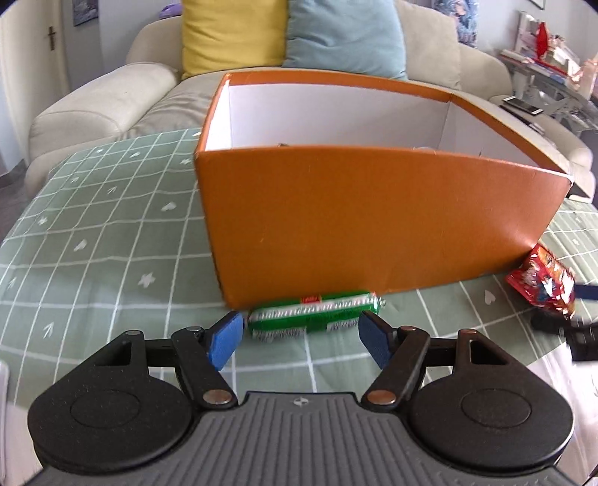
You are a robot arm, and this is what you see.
depth to pixel 160,28 (inches) = 29.6
more remote of pixel 366,354 and the orange box at 374,209 = pixel 366,354
deeper of pixel 205,209 and pixel 224,258 = pixel 224,258
camera range to pixel 114,159 (inches) = 13.5
camera depth of pixel 281,44 (inches) = 31.0
pixel 173,320 camera range (inches) = 6.9
